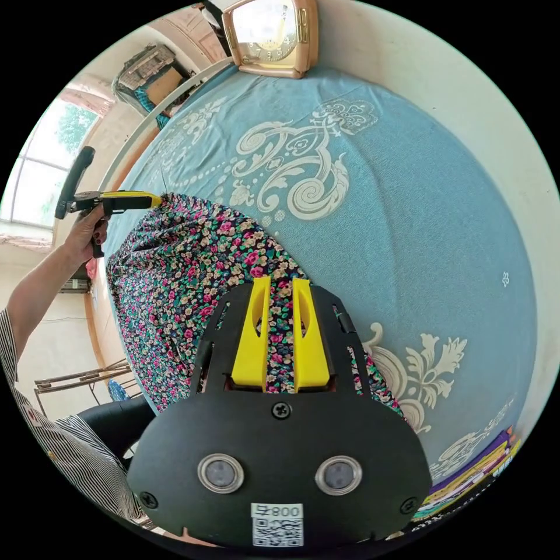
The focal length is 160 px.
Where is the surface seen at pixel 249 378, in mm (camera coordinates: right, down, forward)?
(-13, 37, 59)

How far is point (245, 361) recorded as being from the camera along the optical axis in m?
0.065

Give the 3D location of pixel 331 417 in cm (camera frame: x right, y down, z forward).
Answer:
(1.6, 4.3, 4.2)

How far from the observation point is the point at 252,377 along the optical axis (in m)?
0.060

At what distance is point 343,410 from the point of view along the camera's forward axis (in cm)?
4.4

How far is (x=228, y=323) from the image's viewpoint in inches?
3.20

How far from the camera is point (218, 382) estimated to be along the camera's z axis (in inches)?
2.24

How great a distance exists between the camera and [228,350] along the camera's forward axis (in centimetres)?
6.9

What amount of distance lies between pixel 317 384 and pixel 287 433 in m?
0.025

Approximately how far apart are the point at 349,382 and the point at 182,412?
0.211 feet

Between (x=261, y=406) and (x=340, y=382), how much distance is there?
0.033 meters

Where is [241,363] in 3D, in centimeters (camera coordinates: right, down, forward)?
(-1.7, 3.3, 6.5)

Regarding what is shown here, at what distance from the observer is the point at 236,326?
80 mm

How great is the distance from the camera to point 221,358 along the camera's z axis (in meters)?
0.066

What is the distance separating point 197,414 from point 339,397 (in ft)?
0.160

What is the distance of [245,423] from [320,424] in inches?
0.93

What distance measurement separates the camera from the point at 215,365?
2.46 inches
